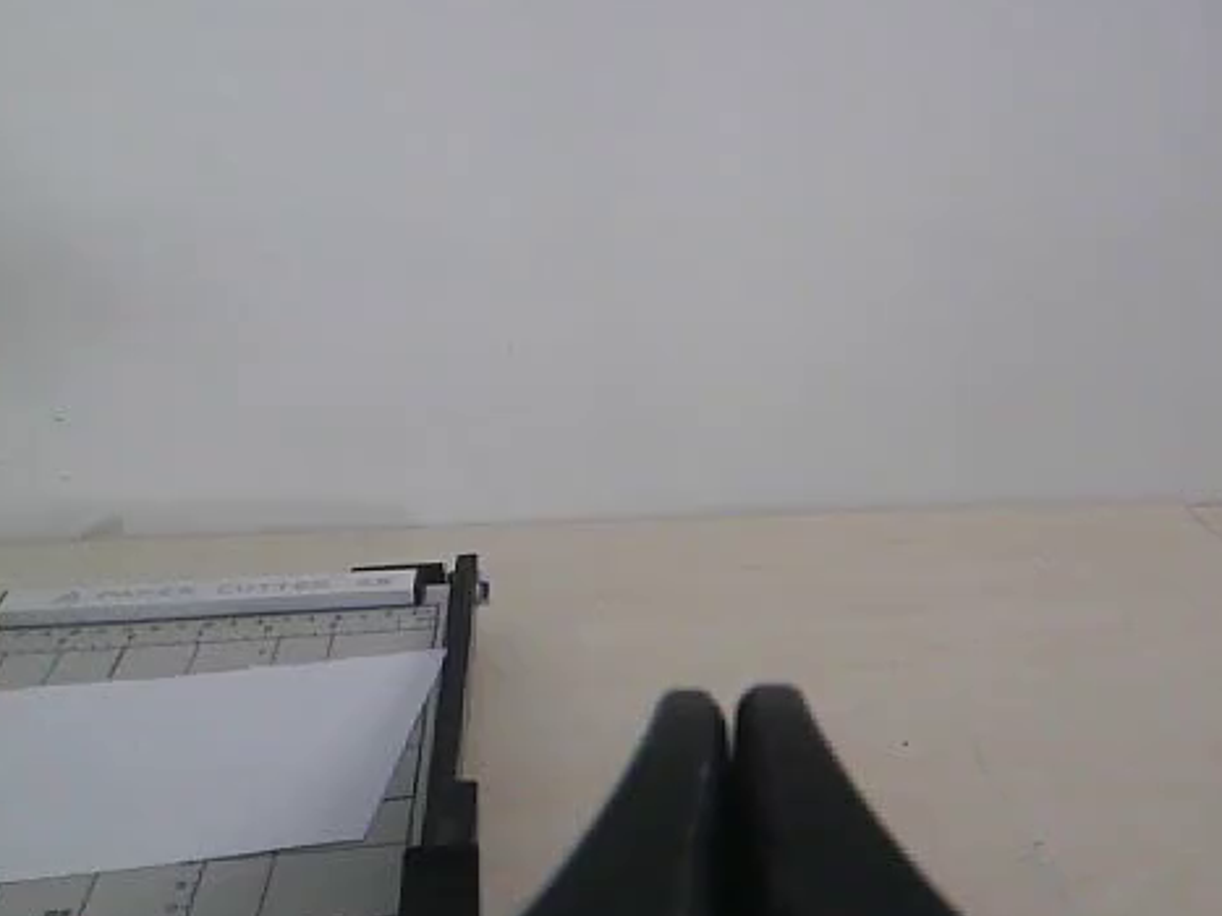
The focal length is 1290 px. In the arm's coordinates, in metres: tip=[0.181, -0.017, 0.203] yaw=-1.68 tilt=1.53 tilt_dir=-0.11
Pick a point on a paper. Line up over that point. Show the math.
Paper: at (168, 760)
Going straight down, the gripper lands: below the image
Offset right in the image ~ -0.183 m
Offset up in the image ~ 0.267 m
Image right, in the arm's axes = (cos(yaw), sin(yaw)) = (cos(-1.68), sin(-1.68)) = (-0.109, -0.994)
Image up, in the arm's axes = (-sin(yaw), cos(yaw)) = (0.994, -0.109)
Move = offset right * image right + offset up * image up = -0.183 * (-0.109, -0.994) + 0.267 * (0.994, -0.109) = (0.285, 0.153) m
New position = tip + move = (0.181, -0.017) + (0.285, 0.153) = (0.466, 0.136) m
Length of the move = sqrt(0.285**2 + 0.153**2) = 0.323 m
Lined up before moving (within 0.02 m)? 0.323 >= 0.02, so no
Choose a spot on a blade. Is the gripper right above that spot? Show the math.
Blade: at (446, 778)
Going straight down, the gripper lands: below the image
Offset right in the image ~ -0.089 m
Offset up in the image ~ 0.258 m
Image right, in the arm's axes = (cos(yaw), sin(yaw)) = (cos(-1.68), sin(-1.68)) = (-0.109, -0.994)
Image up, in the arm's axes = (-sin(yaw), cos(yaw)) = (0.994, -0.109)
Move = offset right * image right + offset up * image up = -0.089 * (-0.109, -0.994) + 0.258 * (0.994, -0.109) = (0.266, 0.060) m
New position = tip + move = (0.181, -0.017) + (0.266, 0.060) = (0.447, 0.043) m
Length of the move = sqrt(0.266**2 + 0.060**2) = 0.273 m
Lined up (within 0.02 m)? 0.273 >= 0.02, so no
